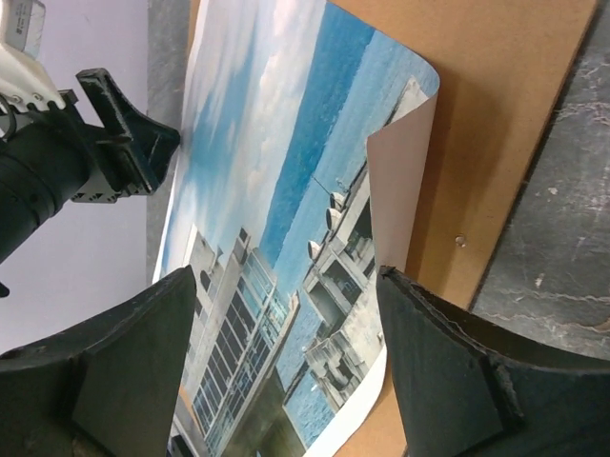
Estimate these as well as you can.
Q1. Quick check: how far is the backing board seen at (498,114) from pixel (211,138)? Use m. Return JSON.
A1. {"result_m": 0.241}

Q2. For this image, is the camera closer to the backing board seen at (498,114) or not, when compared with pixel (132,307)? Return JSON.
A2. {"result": false}

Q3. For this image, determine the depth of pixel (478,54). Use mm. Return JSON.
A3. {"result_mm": 157}

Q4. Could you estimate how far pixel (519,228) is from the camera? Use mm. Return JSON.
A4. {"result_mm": 153}

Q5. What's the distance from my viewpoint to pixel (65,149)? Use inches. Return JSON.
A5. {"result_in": 11.1}

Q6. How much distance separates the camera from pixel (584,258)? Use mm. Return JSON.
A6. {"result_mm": 137}

